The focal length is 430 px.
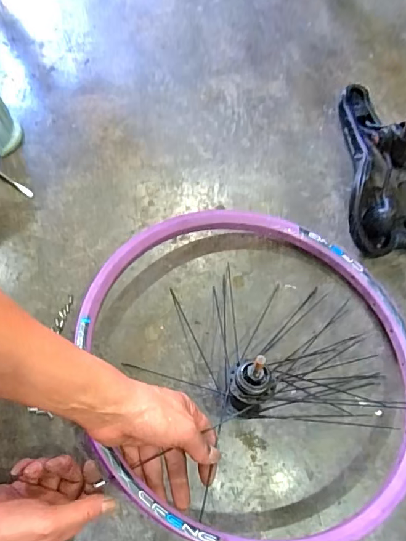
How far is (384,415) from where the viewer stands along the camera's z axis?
540mm

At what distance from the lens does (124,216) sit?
621 mm

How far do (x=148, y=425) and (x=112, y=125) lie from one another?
0.482 m

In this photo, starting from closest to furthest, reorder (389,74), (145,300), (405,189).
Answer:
(145,300)
(405,189)
(389,74)

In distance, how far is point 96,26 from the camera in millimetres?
747

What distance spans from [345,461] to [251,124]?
0.501 meters

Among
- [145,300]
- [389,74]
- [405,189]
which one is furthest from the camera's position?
[389,74]

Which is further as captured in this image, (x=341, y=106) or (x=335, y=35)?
(x=335, y=35)

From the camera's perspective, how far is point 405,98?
771mm

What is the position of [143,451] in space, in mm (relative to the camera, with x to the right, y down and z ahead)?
(-60, 182, 395)

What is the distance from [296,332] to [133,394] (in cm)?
30.2

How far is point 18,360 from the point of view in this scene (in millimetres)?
280

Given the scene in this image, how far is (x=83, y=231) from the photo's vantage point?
0.607 metres

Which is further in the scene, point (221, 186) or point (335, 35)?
point (335, 35)

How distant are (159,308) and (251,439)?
0.691ft

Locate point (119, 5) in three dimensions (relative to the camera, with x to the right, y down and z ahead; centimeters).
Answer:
(-13.8, -40.4, 76.4)

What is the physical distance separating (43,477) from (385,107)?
732mm

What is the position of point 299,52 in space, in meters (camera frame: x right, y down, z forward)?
(0.144, -0.323, 0.764)

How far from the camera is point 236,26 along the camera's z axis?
0.770m

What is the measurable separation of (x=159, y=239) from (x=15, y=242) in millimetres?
210

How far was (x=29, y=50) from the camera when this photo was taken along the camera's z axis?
2.341 feet

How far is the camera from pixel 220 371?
1.794ft
